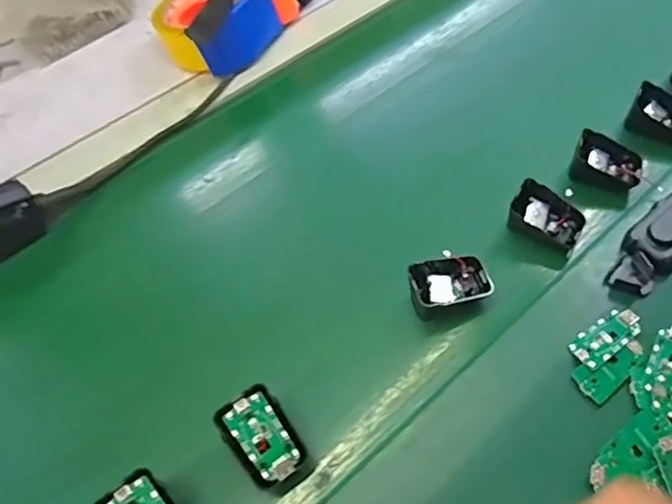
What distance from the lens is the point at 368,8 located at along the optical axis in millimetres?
769

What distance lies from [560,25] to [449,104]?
7.90 inches

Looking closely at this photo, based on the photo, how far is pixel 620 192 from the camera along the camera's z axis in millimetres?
553

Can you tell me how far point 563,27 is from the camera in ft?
2.695

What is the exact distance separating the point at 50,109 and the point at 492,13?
53.1 centimetres

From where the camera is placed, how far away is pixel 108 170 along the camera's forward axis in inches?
25.42

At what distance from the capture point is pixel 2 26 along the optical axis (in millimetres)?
690

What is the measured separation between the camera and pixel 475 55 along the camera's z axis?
85.8 cm

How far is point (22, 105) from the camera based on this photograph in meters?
0.744

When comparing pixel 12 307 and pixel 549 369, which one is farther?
pixel 12 307

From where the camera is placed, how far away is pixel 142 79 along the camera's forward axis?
0.730m

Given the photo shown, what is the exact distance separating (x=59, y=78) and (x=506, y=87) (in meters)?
0.582

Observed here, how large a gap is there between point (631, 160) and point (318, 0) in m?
0.441

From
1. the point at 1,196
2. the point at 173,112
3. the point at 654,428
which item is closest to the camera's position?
the point at 654,428

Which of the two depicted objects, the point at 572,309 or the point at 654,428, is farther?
the point at 572,309

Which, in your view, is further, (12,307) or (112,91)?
(112,91)

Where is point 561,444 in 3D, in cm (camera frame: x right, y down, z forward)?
(17.2, 14.6, 42.6)

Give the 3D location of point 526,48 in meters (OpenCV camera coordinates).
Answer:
(0.288, -0.307, 0.845)

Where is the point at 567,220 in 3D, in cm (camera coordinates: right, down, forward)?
(21.8, -2.9, 52.2)

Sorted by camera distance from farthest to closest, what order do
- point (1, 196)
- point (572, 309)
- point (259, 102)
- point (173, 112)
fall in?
point (259, 102) > point (173, 112) > point (1, 196) > point (572, 309)

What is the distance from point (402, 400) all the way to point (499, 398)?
0.078 meters

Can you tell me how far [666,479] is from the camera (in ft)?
1.273

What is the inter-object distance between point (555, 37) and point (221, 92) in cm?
48.8
